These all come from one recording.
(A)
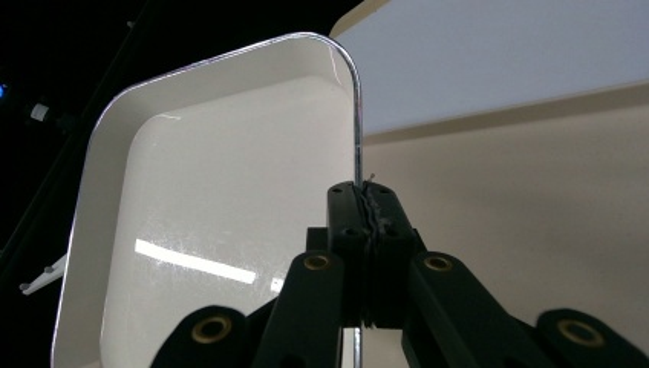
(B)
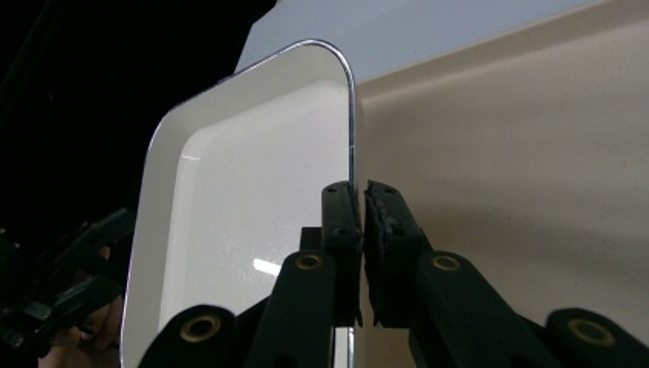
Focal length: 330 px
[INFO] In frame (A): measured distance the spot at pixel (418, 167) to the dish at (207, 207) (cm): 16.4
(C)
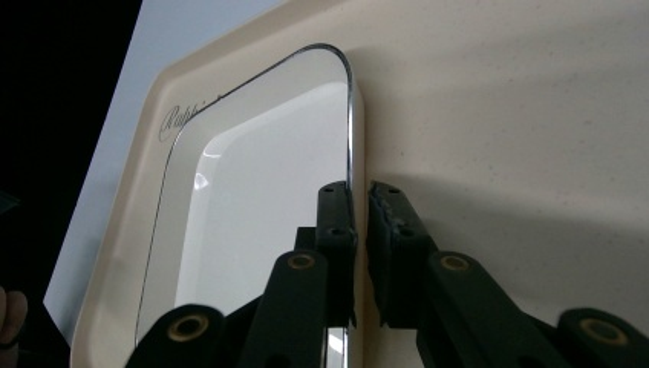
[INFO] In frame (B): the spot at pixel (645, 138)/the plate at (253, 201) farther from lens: plate at (253, 201)
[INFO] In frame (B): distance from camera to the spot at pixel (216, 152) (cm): 20.6
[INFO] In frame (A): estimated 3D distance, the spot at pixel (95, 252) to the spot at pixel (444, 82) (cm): 30.3
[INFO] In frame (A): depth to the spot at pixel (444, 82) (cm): 29.6
